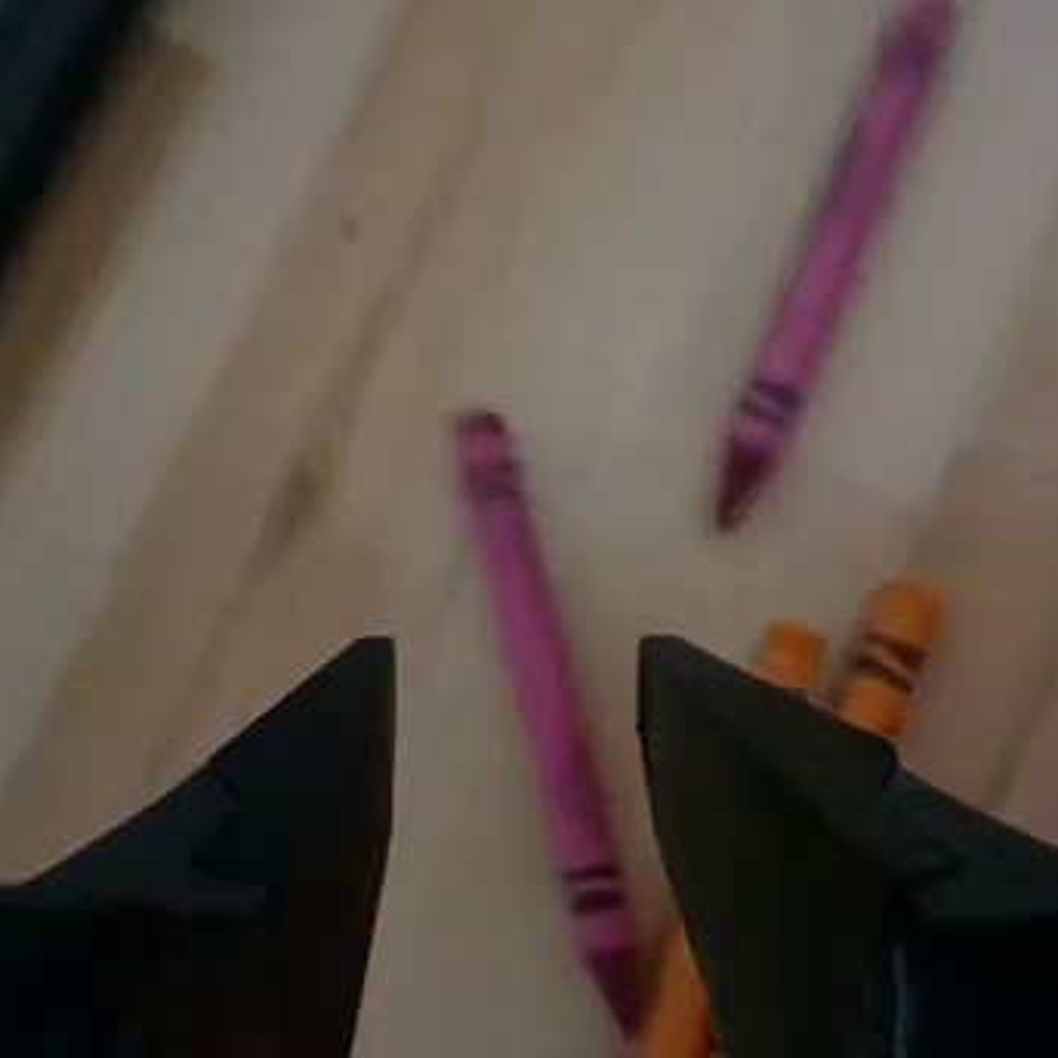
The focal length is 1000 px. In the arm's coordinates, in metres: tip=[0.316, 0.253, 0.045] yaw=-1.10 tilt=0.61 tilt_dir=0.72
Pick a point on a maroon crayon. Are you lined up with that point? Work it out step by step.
Maroon crayon: pixel (538, 673)
Where the gripper would land, going straight down: (563, 705)
Gap right in the picture ≈ -0.003 m
Gap up in the picture ≈ 0.005 m
Picture right, in the arm's axes = (cos(yaw), sin(yaw)) = (cos(-1.10), sin(-1.10)) = (0.454, -0.891)
Picture up, in the arm's axes = (-sin(yaw), cos(yaw)) = (0.891, 0.454)
Move = gap right * picture right + gap up * picture up = -0.003 * (0.454, -0.891) + 0.005 * (0.891, 0.454) = (0.003, 0.005) m
Goal = tip + move = (0.316, 0.253) + (0.003, 0.005) = (0.319, 0.258) m
Distance to move = sqrt(0.003^2 + 0.005^2) = 0.006 m
Lined up (within 0.02 m)? 0.006 < 0.02, so yes
